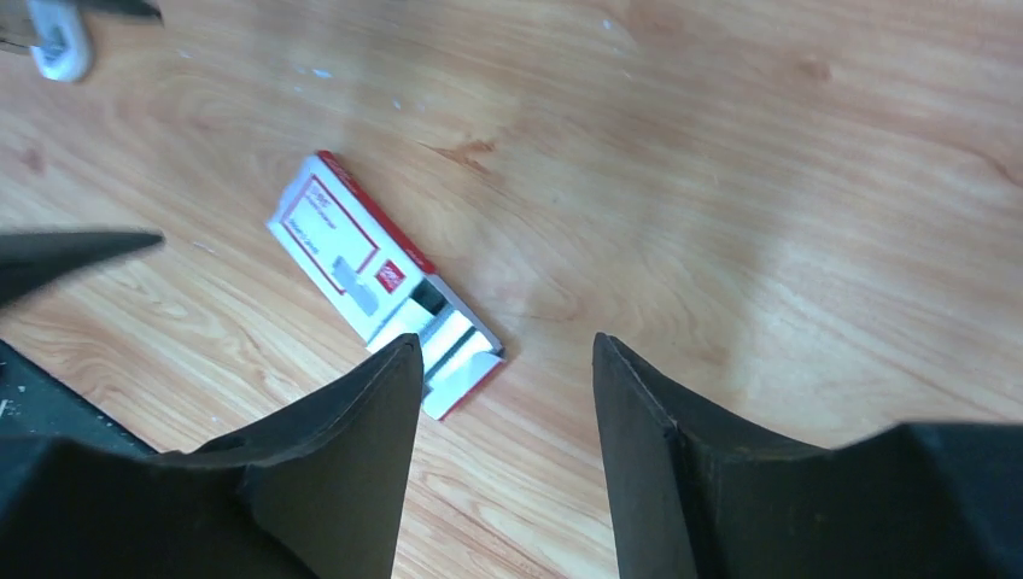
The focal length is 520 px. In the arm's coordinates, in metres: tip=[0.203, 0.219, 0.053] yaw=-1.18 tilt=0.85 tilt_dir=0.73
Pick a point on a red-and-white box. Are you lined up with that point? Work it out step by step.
Red-and-white box: at (367, 265)
Going straight down, the gripper lands at: (533, 326)
Gap right in the picture ≈ -0.063 m
Gap up in the picture ≈ 0.021 m
Picture right, in the arm's axes = (cos(yaw), sin(yaw)) = (cos(-1.18), sin(-1.18)) = (0.381, -0.925)
Picture up, in the arm's axes = (-sin(yaw), cos(yaw)) = (0.925, 0.381)
Move = gap right × picture right + gap up × picture up = -0.063 × (0.381, -0.925) + 0.021 × (0.925, 0.381) = (-0.005, 0.066) m
New position = tip + move = (0.203, 0.219) + (-0.005, 0.066) = (0.198, 0.285) m
Distance to move = √((-0.005)² + 0.066²) = 0.066 m
Lined up (within 0.02 m)? 0.066 ≥ 0.02, so no
